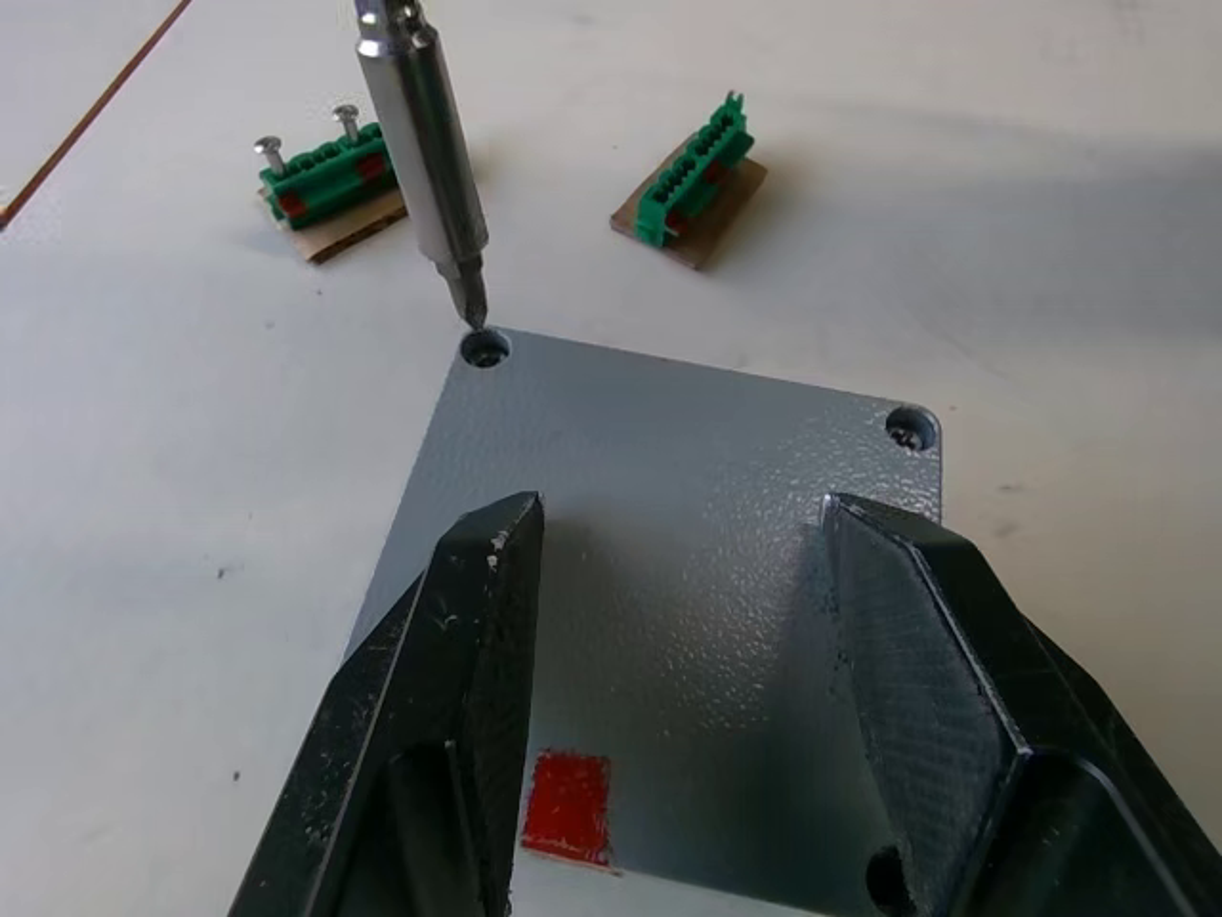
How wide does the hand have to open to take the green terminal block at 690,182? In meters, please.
0.014 m
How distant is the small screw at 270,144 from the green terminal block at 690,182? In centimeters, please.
10.5 cm
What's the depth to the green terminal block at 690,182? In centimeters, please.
19.4 cm
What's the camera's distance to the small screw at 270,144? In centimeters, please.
18.4 cm
